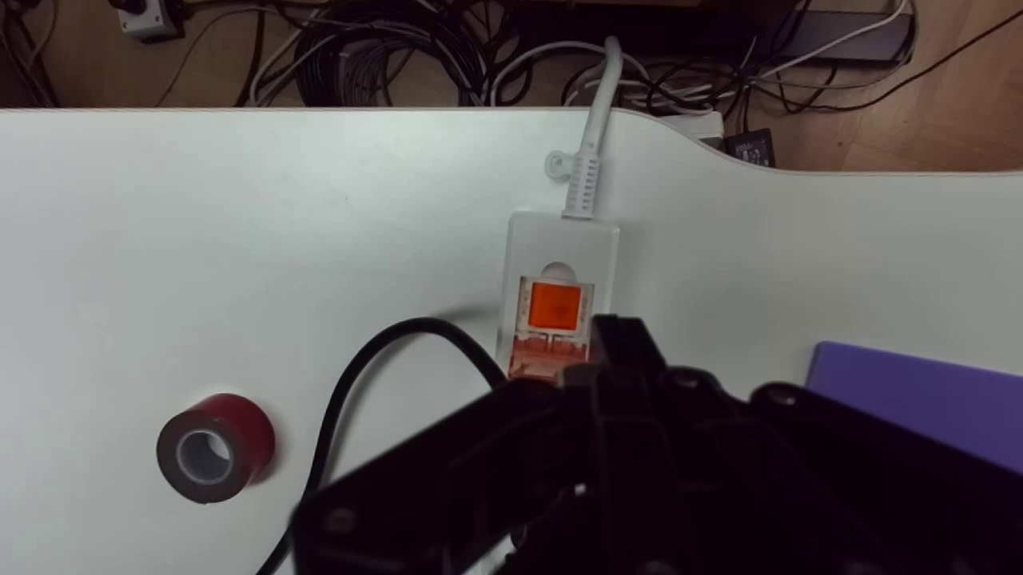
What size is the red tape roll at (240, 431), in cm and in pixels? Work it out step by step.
Real span ≈ 4.9 cm
Edges: (190, 408), (243, 488)
Span in the image = √((243 - 190)² + (488 - 408)²) = 96 px
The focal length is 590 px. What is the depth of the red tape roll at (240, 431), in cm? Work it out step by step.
Distance = focal length · real span / span in the image = 590 · 4.9 / 96 = 30.1 cm
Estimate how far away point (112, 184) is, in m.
0.30
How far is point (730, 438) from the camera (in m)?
0.10
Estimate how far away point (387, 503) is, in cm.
8.9
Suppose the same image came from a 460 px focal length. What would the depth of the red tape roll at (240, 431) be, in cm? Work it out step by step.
Distance = focal length · real span / span in the image = 460 · 4.9 / 96 = 23.5 cm
